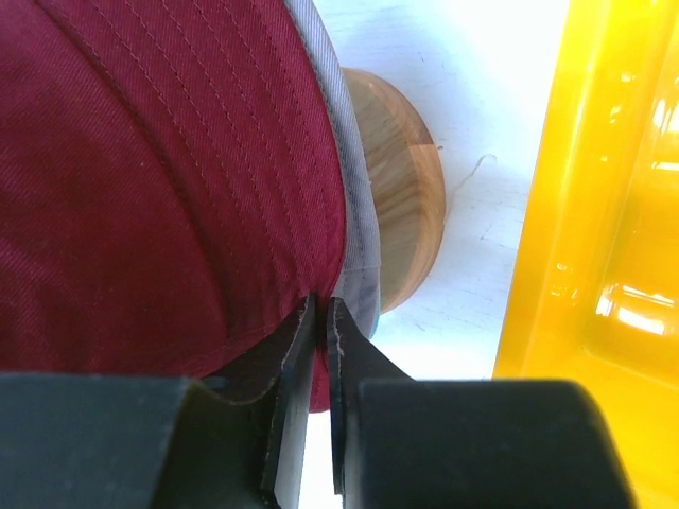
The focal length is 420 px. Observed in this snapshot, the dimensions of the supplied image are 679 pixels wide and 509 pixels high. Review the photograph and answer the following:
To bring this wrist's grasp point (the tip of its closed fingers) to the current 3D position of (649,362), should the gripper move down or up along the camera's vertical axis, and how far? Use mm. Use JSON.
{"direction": "down", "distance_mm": 24}

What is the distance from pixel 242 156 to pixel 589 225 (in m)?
0.12

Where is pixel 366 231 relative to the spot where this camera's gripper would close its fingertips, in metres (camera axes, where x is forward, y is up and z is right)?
(0.001, 0.027, 0.016)

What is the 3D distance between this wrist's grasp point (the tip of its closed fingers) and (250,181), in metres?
0.05

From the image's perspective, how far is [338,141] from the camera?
142mm

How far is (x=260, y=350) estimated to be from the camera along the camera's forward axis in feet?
0.31

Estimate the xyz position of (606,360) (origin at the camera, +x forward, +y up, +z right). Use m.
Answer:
(0.174, -0.042, 0.113)

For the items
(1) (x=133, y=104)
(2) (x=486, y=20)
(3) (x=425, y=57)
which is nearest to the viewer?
(1) (x=133, y=104)

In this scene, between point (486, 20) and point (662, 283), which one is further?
point (486, 20)

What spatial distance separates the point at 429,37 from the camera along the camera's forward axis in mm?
202

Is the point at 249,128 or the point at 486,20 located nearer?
the point at 249,128

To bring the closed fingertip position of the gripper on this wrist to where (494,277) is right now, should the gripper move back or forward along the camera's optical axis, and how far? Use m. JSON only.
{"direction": "forward", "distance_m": 0.056}

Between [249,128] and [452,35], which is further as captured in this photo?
[452,35]

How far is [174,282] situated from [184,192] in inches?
1.38

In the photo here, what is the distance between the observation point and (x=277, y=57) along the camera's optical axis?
0.449 feet

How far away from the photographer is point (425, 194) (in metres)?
0.20

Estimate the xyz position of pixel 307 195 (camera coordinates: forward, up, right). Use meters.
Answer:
(0.146, 0.023, -0.012)

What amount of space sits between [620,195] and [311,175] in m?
0.12

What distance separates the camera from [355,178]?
144 millimetres

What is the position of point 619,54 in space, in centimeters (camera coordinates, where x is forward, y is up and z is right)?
(11.7, 5.9, 7.9)

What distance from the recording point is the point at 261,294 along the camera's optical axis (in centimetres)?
16.2

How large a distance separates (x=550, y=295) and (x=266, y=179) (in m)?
0.10

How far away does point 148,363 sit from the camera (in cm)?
16.3

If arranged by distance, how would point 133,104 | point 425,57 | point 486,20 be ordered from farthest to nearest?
point 425,57 → point 486,20 → point 133,104

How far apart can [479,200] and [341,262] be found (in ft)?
0.30

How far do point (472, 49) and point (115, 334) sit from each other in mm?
195

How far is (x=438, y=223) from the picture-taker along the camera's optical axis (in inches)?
8.48
